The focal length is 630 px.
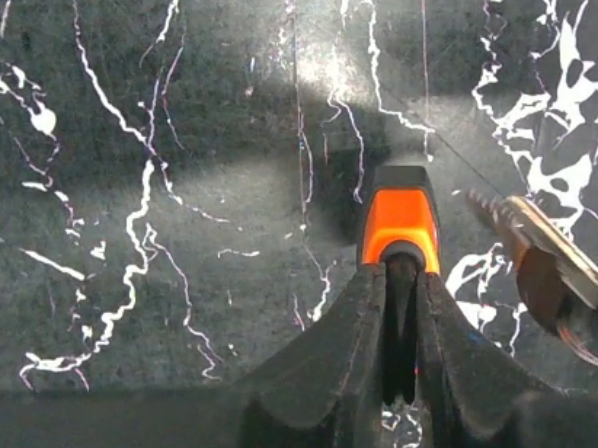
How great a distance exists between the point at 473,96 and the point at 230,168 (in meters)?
0.081

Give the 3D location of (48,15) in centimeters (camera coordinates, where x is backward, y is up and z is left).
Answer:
(-16.7, 5.2, 6.1)

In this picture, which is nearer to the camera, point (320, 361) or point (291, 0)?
point (320, 361)

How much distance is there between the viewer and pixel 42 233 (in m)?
0.194

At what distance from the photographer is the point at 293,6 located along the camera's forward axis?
0.175m

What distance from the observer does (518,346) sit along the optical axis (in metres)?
0.258

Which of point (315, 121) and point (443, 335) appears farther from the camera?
point (315, 121)

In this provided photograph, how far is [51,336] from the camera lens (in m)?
0.210

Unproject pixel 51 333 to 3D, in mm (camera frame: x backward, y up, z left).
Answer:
(-210, -34, 74)

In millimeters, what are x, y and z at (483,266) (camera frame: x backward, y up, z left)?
(-233, -16, -71)

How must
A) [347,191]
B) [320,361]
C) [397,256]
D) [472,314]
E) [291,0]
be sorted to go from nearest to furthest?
[320,361] → [397,256] → [291,0] → [347,191] → [472,314]

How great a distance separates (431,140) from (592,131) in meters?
0.064

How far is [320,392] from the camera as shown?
7.7cm

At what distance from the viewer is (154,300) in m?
0.211

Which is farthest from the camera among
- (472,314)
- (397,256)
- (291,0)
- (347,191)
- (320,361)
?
(472,314)

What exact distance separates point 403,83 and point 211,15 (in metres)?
0.060

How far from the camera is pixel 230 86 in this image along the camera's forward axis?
0.601ft

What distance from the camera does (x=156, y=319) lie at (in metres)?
0.215

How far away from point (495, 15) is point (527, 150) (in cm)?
5.1

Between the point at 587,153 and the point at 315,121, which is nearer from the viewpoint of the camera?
the point at 315,121

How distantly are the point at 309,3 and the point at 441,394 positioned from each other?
0.131 m

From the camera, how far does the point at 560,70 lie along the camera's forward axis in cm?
20.0
